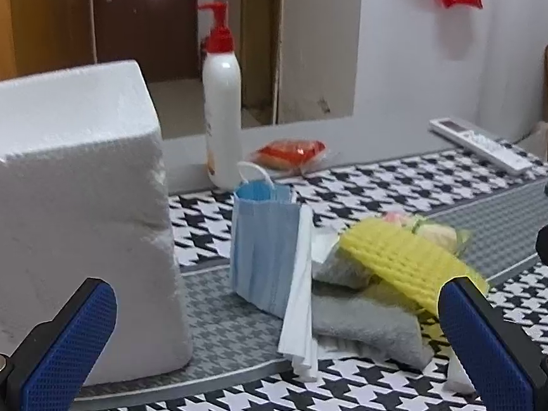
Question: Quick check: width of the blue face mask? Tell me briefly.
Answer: The width of the blue face mask is 1.7 inches.

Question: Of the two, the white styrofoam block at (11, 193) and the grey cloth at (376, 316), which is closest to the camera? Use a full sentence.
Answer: Comparing how far the white styrofoam block at (11, 193) and the grey cloth at (376, 316) are from the camera, the nearer is the white styrofoam block.

